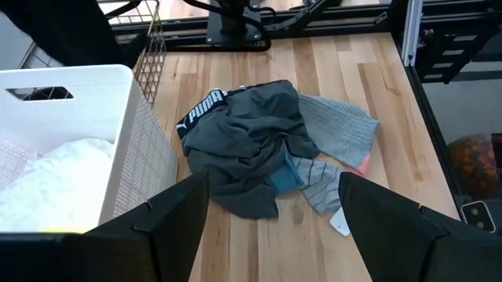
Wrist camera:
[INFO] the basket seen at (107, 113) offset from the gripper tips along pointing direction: 25.5 cm
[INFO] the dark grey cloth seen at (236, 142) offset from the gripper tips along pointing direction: 26.3 cm
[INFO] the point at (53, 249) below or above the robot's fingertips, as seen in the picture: below
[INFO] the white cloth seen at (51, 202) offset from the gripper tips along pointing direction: 20.4 cm
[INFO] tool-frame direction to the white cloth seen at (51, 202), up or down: down
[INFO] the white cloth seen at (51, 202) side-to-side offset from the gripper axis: left: 29.3 cm
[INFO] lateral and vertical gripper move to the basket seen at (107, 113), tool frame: left: 21.9 cm / down: 2.7 cm
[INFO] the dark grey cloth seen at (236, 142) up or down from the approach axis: down
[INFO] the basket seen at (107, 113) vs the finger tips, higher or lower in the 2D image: higher
